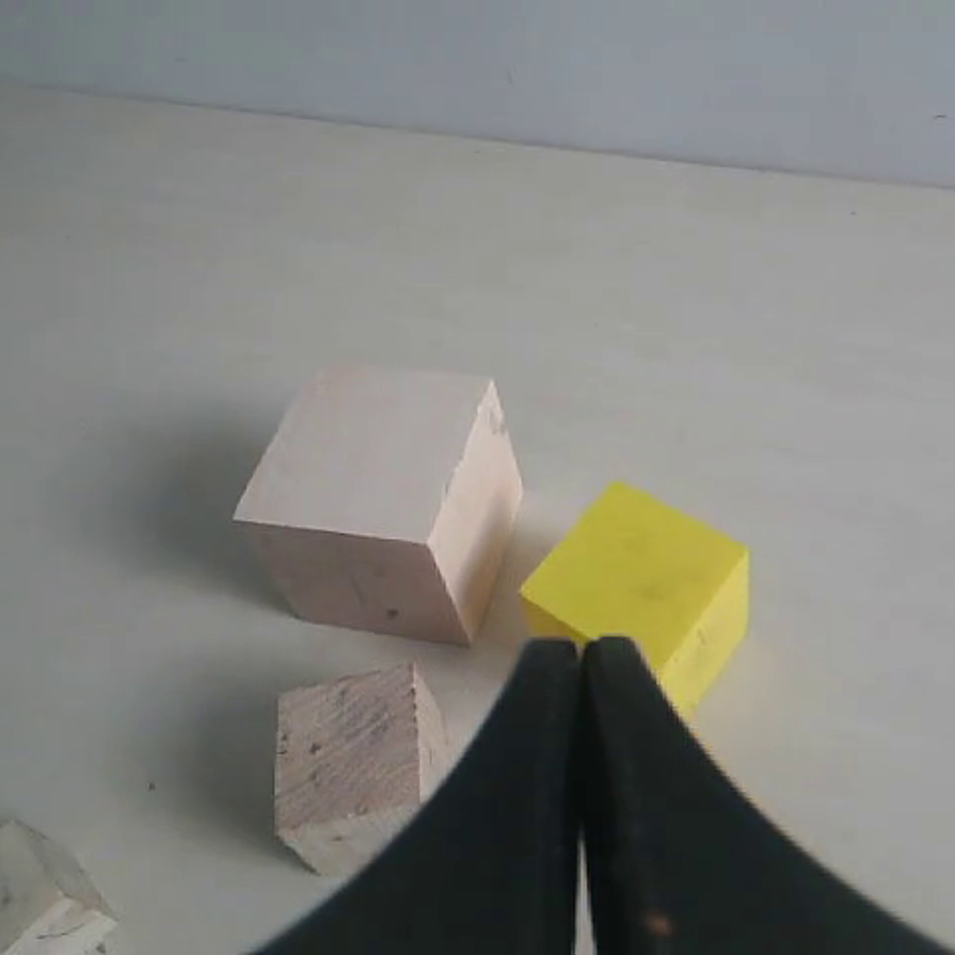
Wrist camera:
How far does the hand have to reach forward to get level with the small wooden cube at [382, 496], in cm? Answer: 22.8 cm
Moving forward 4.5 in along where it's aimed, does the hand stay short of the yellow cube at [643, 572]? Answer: Yep
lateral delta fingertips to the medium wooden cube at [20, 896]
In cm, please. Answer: 17.9 cm left
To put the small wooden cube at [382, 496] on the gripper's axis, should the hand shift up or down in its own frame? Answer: Down
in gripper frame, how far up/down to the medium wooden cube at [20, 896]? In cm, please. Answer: 18.0 cm down
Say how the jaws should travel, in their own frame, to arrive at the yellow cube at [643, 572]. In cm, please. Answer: 2.8 cm right; 9.3 cm down; 21.0 cm forward
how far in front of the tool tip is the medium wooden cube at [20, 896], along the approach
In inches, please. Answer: 6.0 in
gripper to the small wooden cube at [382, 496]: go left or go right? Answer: Left
